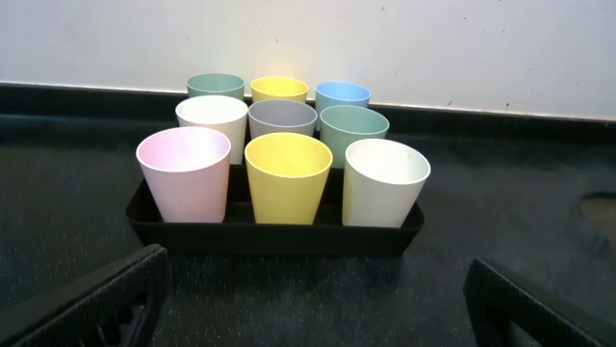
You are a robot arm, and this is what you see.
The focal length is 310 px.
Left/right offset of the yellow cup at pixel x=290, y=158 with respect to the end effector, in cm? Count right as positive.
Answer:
-2.4
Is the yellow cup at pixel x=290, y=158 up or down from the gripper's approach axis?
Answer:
down
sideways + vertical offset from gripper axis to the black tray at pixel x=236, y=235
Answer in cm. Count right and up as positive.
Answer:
[-6.4, -9.0]
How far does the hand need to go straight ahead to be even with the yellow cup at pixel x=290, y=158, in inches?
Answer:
8.0
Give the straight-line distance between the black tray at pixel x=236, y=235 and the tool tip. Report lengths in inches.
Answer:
7.0
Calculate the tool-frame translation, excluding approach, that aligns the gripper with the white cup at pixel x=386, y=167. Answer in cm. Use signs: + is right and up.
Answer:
[7.0, -5.7]
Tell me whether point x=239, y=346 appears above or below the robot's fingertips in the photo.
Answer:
below
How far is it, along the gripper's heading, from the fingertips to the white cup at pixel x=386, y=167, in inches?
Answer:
8.3
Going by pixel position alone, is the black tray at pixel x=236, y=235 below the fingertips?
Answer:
no
